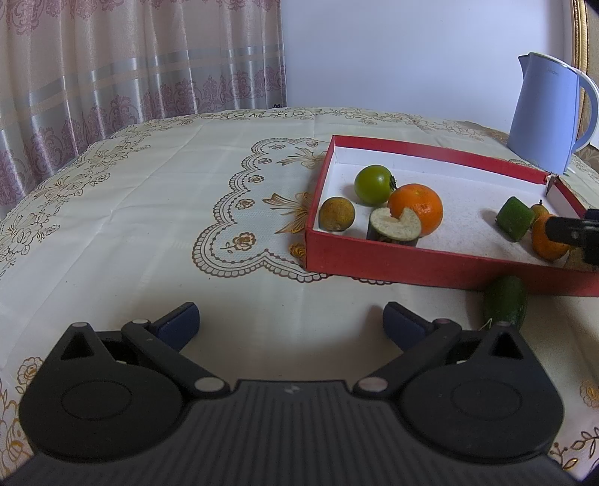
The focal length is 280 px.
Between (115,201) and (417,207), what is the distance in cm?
30.2

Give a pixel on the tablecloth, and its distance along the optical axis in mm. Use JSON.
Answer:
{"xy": [150, 209], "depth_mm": 252}

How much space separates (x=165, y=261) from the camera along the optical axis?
19.5cm

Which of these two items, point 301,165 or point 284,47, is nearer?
point 301,165

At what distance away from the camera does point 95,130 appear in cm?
62.3

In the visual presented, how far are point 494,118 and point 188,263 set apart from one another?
3.946 feet

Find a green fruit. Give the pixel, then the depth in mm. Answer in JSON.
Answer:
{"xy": [505, 302], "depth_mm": 127}

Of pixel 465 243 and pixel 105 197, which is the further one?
pixel 105 197

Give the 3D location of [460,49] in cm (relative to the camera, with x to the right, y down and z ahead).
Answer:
(63.8, -71.1, 73.4)

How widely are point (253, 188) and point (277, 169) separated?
4.9 centimetres

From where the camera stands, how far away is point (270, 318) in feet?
0.510

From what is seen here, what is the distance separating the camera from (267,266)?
0.189 meters

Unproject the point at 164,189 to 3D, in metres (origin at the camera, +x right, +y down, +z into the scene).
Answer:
(-0.141, -0.053, 0.284)

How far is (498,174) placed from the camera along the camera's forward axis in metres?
0.271

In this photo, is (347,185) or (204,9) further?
(204,9)

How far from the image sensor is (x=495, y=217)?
0.227 m

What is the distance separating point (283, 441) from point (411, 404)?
0.094 ft

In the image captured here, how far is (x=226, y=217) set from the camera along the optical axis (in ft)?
0.780

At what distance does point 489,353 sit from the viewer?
66 mm
